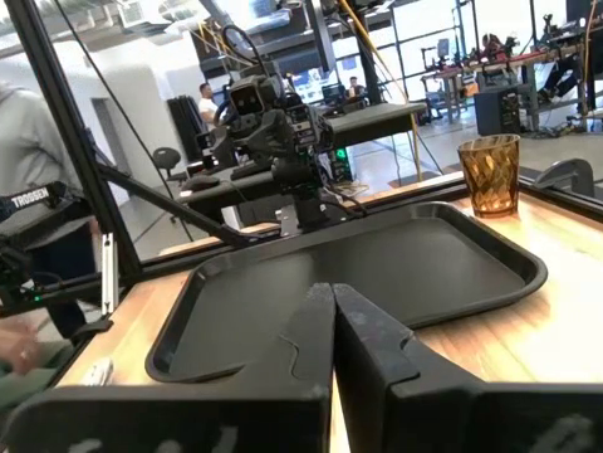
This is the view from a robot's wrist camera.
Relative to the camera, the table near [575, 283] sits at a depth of 422mm.
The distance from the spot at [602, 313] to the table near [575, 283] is 56mm.
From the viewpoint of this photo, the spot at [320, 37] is 1412mm away.
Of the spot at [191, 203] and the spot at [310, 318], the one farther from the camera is the spot at [191, 203].
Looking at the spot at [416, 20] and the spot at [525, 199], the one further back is the spot at [416, 20].
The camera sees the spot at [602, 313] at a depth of 370mm.
